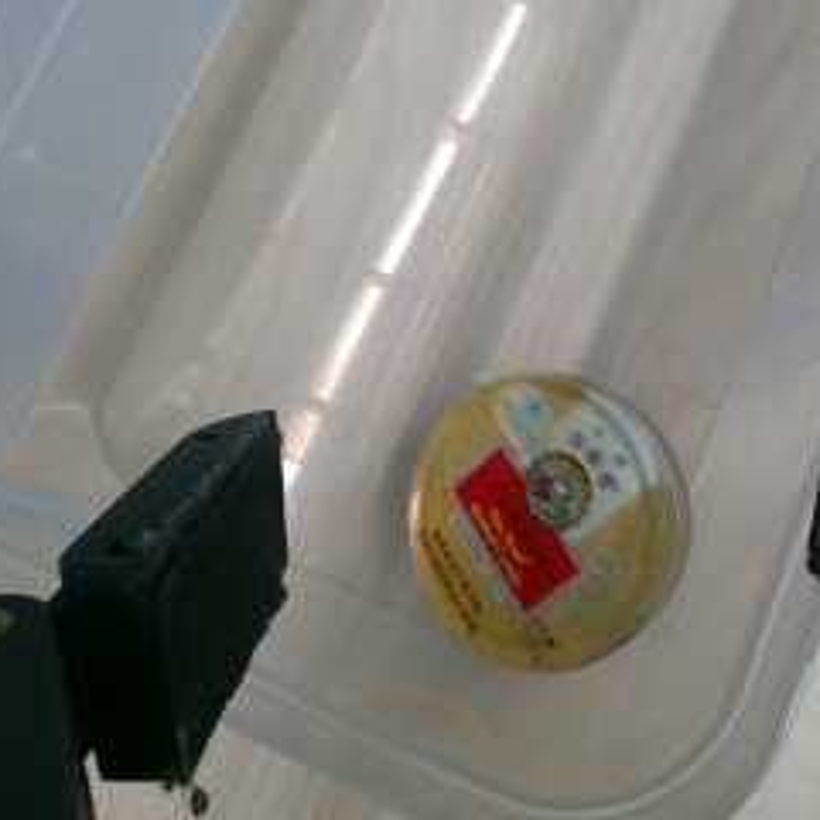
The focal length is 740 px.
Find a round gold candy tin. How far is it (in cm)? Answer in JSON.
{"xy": [548, 500], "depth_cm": 19.1}
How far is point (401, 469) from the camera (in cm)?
22.1
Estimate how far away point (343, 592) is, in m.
0.22
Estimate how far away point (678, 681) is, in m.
0.21
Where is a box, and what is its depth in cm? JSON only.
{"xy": [145, 216], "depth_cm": 23.6}
